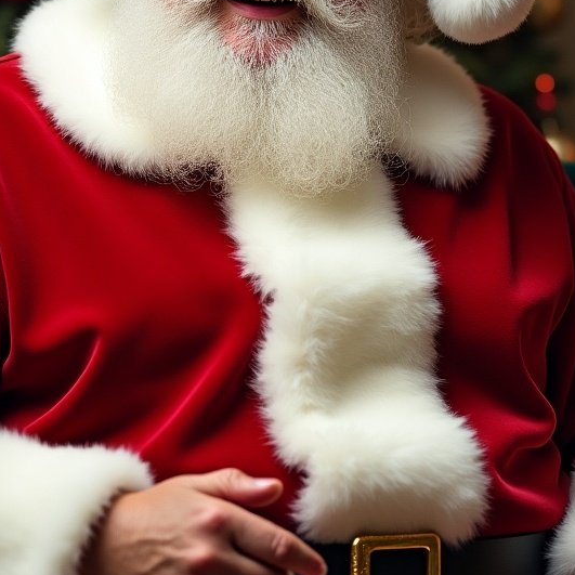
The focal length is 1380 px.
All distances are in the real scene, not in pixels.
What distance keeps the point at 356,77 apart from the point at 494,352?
1.30 ft

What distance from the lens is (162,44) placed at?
174 centimetres

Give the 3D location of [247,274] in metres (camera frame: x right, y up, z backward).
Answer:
(-0.05, 0.02, -1.60)

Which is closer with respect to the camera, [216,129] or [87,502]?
[87,502]

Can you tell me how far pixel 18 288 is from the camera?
156 centimetres

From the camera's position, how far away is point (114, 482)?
4.49 ft

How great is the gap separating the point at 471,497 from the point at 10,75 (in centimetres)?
77

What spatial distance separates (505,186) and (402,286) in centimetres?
30

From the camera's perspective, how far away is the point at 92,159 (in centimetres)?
166

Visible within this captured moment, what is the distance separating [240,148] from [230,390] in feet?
1.03

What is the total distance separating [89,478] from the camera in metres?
1.37

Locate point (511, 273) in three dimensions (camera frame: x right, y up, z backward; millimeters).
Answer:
(286, 18, -1772)

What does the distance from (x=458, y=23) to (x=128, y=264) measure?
54 cm

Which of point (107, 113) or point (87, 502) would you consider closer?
point (87, 502)

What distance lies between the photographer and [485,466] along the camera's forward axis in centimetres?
162

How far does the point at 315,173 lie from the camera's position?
169 cm

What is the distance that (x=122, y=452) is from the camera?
4.66 feet

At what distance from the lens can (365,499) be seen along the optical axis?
151 cm

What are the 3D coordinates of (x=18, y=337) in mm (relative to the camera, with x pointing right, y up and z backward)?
(-303, -56, -1557)

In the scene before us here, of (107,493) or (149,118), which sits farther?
(149,118)
